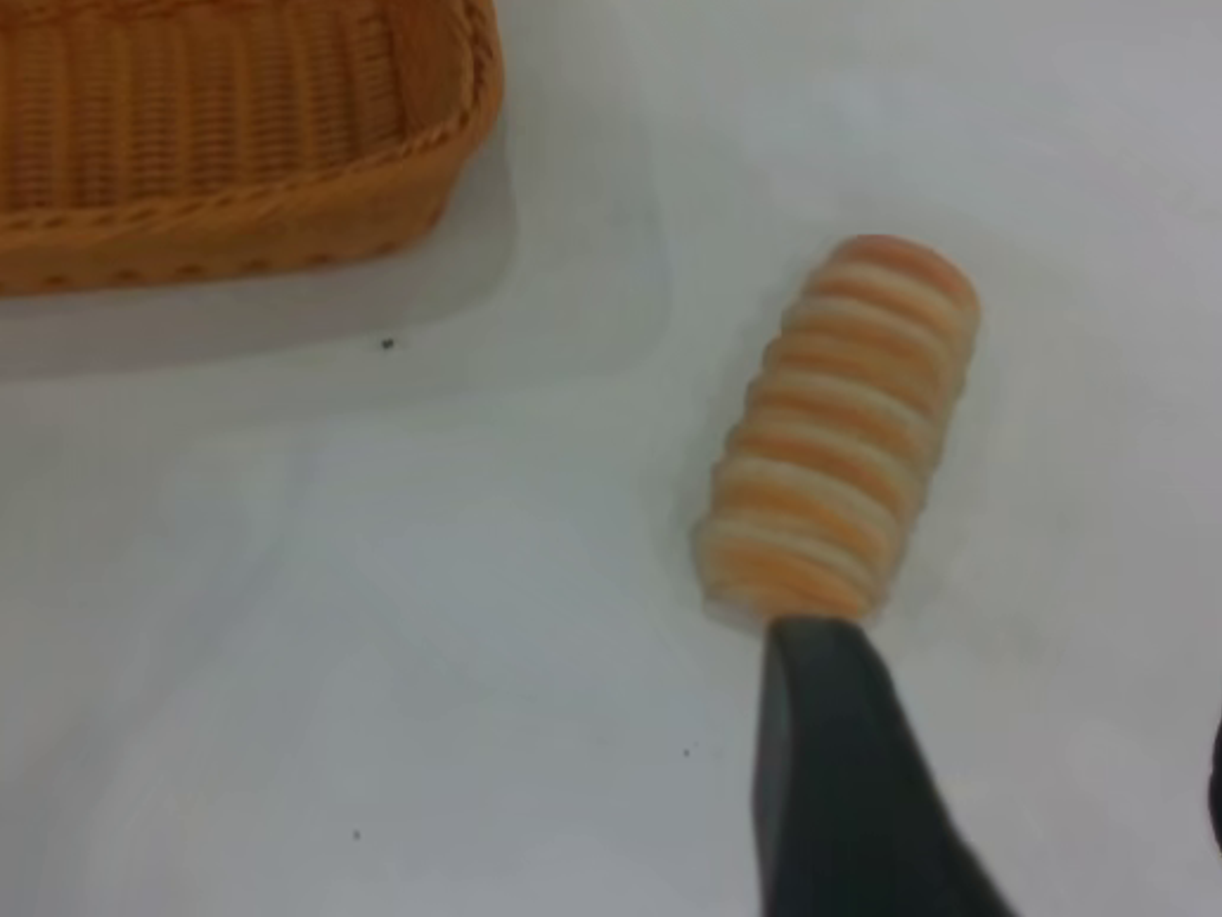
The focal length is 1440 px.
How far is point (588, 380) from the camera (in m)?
0.522
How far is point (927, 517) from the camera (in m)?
0.490
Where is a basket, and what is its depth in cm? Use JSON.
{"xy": [143, 34], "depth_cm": 60.4}
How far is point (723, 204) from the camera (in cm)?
56.0
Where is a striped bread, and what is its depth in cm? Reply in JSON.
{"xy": [834, 453], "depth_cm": 45.9}
